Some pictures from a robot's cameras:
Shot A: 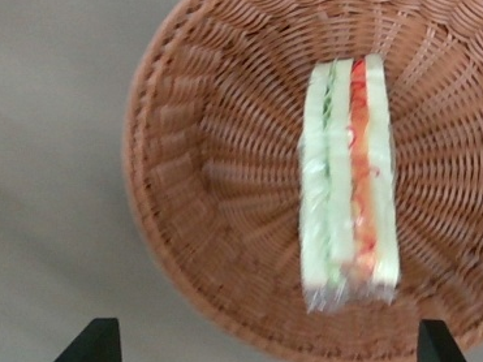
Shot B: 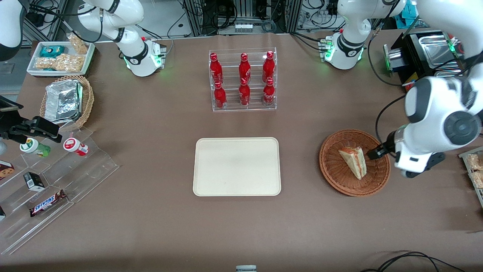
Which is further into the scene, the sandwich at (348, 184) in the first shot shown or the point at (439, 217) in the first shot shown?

the point at (439, 217) in the first shot shown

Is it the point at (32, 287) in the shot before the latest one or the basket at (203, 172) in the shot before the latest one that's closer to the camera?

the basket at (203, 172) in the shot before the latest one

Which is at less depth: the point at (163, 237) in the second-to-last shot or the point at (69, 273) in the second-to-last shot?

the point at (163, 237) in the second-to-last shot

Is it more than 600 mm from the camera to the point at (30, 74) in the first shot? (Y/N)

N

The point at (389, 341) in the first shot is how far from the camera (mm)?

358 mm

